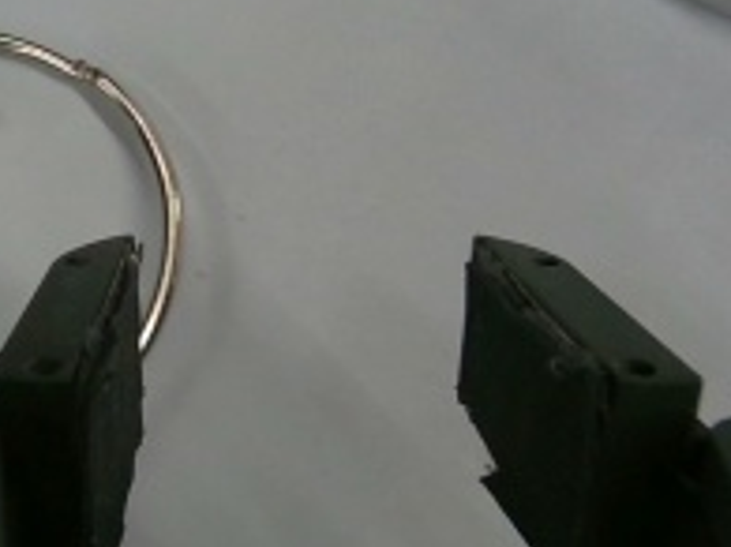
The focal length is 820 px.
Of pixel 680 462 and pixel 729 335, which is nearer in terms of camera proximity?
pixel 680 462

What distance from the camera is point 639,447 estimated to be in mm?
76

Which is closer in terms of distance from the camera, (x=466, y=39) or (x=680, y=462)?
(x=680, y=462)

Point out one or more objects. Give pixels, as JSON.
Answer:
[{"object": "key ring", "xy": [166, 189]}]

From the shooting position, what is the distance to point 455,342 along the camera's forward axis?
0.537 ft

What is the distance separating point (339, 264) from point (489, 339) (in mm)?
67

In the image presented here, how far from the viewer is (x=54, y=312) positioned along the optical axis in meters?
0.079

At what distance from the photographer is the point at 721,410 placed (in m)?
0.171

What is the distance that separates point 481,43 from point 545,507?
11.4 centimetres

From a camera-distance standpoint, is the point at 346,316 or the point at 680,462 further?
the point at 346,316

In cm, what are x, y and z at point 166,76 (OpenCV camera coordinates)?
(-4.0, -4.0, 16.1)

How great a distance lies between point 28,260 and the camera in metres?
0.151

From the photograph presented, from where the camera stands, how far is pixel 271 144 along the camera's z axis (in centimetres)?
16.3

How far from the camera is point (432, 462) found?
0.160 m

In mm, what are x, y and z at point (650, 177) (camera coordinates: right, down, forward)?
(57, -20, 175)

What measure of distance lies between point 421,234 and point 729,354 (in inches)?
2.54

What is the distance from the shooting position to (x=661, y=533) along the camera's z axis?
0.078 m

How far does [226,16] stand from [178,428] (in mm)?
84
